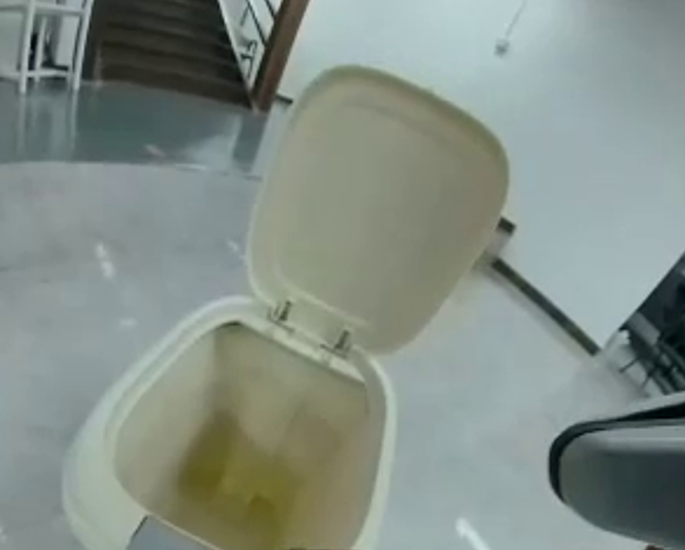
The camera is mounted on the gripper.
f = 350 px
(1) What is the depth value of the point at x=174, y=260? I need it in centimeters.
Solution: 106.0 centimeters
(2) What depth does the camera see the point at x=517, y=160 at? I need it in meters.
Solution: 2.780 meters
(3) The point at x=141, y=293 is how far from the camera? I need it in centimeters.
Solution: 87.0 centimeters
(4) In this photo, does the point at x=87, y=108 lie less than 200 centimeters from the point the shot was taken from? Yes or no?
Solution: Yes
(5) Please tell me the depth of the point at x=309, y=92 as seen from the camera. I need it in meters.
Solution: 0.276 meters
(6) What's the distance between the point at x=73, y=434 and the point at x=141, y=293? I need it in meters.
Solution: 0.461 meters
